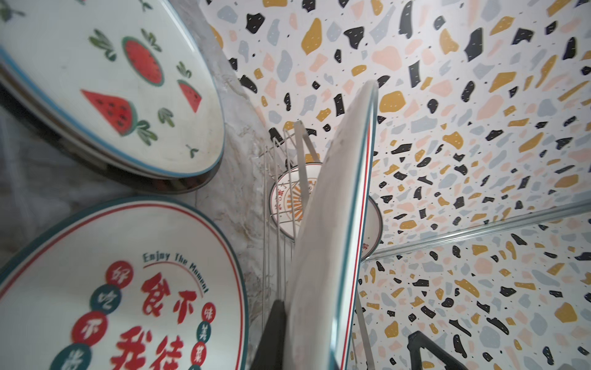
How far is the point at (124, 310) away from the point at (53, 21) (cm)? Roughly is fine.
roughly 18cm
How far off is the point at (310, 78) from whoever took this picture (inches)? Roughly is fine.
roughly 20in
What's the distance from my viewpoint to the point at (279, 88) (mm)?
roughly 527mm
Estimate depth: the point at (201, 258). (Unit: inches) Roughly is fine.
roughly 8in
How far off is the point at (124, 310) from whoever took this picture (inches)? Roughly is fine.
roughly 6in
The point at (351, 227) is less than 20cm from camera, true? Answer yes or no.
yes
